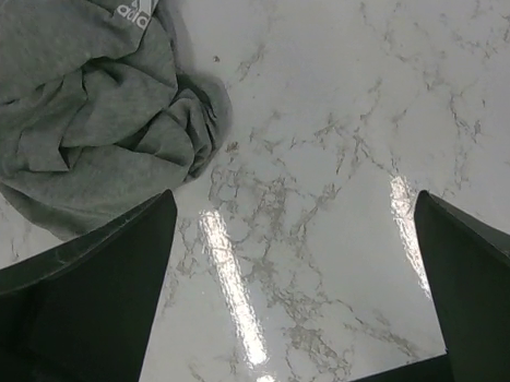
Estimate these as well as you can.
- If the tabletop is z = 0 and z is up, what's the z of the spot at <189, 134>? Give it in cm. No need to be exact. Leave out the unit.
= 2
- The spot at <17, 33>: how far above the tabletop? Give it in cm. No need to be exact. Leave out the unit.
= 9
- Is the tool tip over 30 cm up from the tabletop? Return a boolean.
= false
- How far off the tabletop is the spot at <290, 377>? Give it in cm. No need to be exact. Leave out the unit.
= 0
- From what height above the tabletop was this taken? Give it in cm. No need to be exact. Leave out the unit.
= 38
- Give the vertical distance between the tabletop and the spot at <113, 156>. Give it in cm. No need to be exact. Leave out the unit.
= 5
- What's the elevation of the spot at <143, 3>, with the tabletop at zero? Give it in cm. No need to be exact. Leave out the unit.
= 4
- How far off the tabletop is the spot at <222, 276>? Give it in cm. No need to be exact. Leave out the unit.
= 0
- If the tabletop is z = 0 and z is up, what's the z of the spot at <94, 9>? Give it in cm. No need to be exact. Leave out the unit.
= 6
